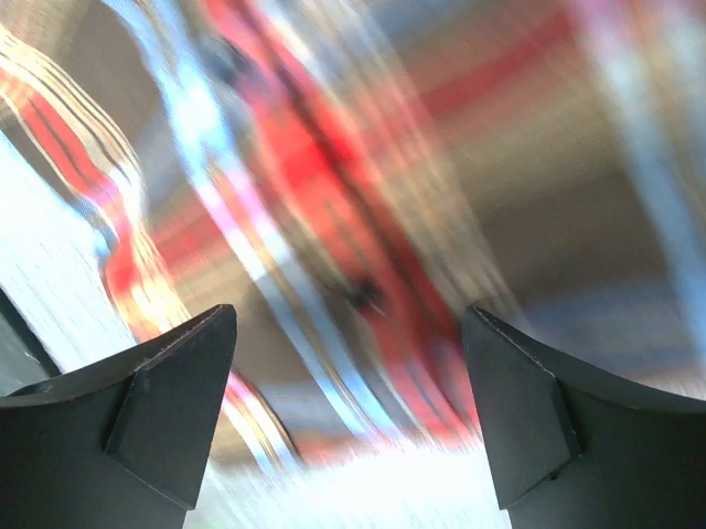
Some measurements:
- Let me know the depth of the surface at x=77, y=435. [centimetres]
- About 6.6 cm.
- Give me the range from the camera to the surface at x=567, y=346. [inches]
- About 5.8 in.
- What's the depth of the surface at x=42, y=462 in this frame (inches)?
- About 2.4 in.
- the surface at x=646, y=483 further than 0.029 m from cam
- Yep.
